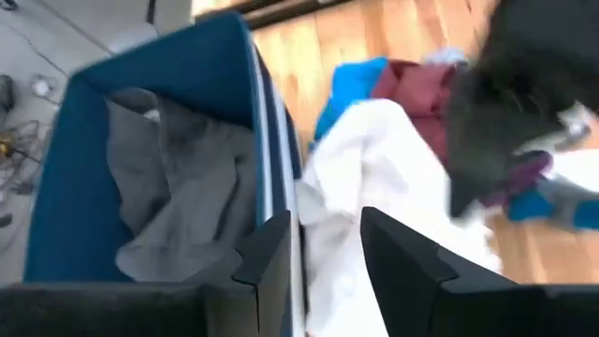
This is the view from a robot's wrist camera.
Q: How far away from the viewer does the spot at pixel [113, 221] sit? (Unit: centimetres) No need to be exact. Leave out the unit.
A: 42
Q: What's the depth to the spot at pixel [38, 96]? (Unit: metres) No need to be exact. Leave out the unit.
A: 2.13
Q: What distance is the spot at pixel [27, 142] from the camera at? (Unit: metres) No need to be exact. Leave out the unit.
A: 1.98
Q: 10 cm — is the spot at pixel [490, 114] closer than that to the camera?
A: No
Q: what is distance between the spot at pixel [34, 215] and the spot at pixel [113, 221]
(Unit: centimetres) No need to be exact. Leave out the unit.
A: 9
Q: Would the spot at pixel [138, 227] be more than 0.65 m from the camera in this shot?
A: No
